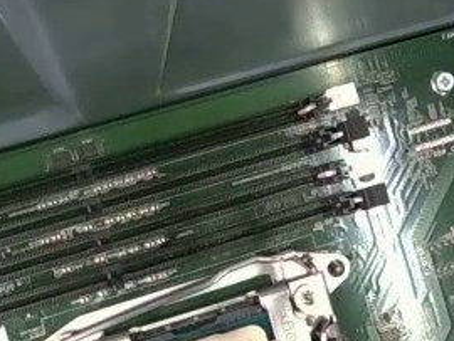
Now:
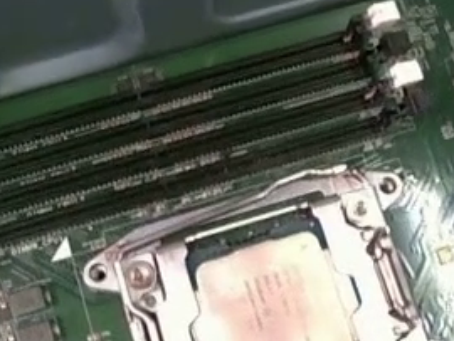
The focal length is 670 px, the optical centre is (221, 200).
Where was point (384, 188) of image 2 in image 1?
[332, 271]
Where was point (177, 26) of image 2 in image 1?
[120, 103]
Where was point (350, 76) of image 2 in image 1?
[303, 151]
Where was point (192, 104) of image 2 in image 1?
[136, 182]
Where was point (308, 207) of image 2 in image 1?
[256, 295]
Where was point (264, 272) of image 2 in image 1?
out of view
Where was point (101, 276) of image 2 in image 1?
out of view
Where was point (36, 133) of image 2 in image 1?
out of view
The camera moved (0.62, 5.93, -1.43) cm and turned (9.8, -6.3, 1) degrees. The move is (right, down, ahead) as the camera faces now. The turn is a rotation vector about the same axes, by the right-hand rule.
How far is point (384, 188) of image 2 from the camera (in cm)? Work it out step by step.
Same point in image 1: (332, 271)
Lens distortion: small
With the camera's turn undone = (332, 271) rotated by (-9.8, 6.3, -1) degrees = (417, 391)
Disparity in y = 391 - 188 = 203 px
Pixels from centre = 391 - 200 = 191 px
Depth = (focal length · move down - pixels from centre · move ahead) / disparity = (670 · 5.93 - 191 · (-1.43)) / 203 = (3973.1 - (-273.13)) / 203 = 4246.23 / 203 = 20.9 cm
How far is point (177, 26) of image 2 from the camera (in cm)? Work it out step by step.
Same point in image 1: (120, 103)
Lens distortion: small
With the camera's turn undone = (120, 103) rotated by (-9.8, 6.3, -1) degrees = (195, 220)
Disparity in y = 220 - 26 = 194 px
Pixels from centre = 220 - 200 = 20 px
Depth = (focal length · move down - pixels from centre · move ahead) / disparity = (670 · 5.93 - 20 · (-1.43)) / 194 = (3973.1 - (-28.6)) / 194 = 4001.7 / 194 = 20.6 cm
